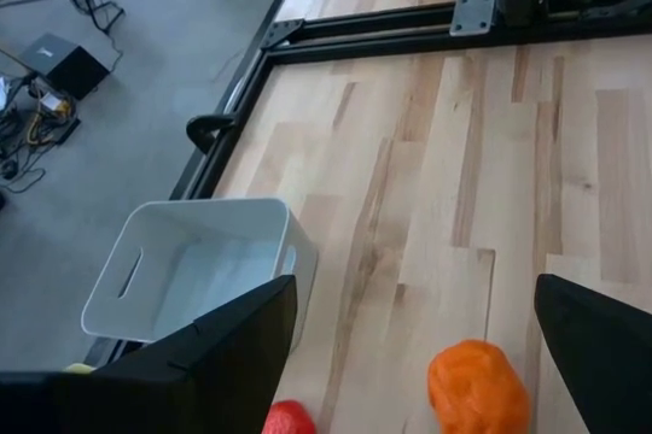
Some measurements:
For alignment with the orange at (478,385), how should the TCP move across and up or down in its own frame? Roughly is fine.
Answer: right by 5 centimetres; down by 14 centimetres
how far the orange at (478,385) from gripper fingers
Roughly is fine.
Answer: 18 centimetres
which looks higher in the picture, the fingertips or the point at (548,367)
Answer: the fingertips
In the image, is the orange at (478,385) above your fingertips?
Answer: no
